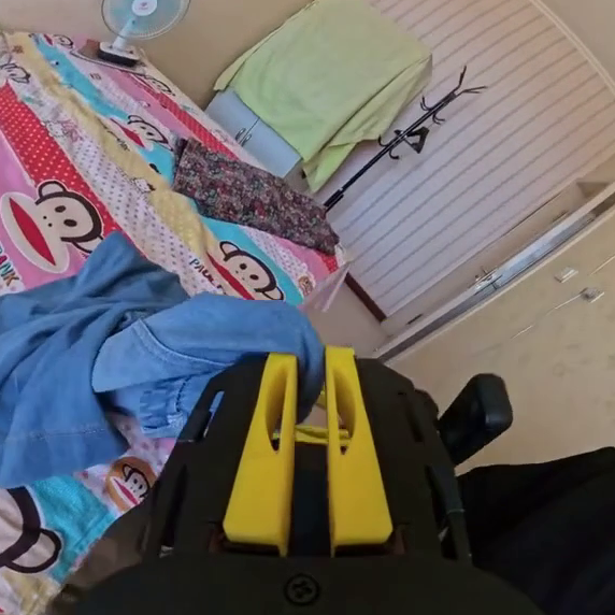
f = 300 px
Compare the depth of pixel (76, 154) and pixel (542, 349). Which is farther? pixel (542, 349)
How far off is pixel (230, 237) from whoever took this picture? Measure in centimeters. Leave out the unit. 73.8
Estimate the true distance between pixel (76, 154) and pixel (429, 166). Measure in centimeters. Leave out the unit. 213.6
